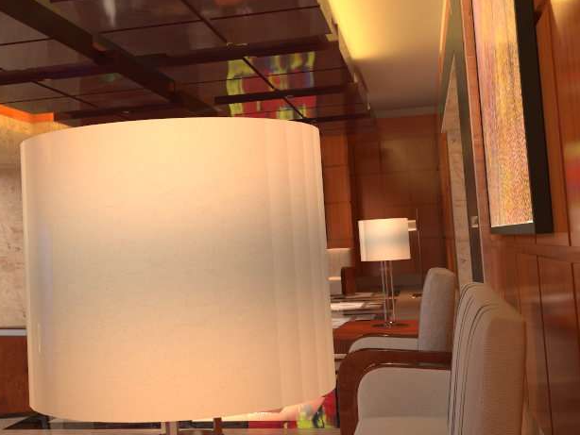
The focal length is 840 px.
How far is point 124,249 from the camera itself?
771 mm

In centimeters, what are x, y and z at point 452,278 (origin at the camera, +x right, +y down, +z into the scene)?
(80, 30, 426)

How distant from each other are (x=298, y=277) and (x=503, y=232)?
3.40 m

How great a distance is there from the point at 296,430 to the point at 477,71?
7.89 feet

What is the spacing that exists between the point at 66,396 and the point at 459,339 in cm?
234

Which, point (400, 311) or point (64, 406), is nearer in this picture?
point (64, 406)

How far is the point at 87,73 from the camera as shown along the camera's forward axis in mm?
9845

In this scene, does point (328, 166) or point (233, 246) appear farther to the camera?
point (328, 166)

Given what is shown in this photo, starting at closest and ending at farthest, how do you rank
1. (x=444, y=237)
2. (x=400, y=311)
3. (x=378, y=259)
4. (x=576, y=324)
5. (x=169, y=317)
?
(x=169, y=317), (x=576, y=324), (x=378, y=259), (x=400, y=311), (x=444, y=237)

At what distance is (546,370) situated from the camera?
11.2 ft

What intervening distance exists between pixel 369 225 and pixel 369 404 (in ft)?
7.10

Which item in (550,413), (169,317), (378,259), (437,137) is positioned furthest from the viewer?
(437,137)

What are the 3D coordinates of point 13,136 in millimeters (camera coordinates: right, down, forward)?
(-4351, -1275, 12848)

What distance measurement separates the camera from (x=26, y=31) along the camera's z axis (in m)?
7.68

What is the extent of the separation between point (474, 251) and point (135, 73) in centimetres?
552

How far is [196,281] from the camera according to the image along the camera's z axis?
773mm

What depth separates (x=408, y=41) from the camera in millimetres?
13221

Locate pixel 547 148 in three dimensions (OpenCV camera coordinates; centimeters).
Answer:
(86, -23, 289)

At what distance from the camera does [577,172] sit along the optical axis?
93.9 inches

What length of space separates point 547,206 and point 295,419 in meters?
3.07

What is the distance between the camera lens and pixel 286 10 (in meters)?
7.68

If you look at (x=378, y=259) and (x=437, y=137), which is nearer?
(x=378, y=259)

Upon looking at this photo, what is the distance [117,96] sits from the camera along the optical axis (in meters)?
11.3
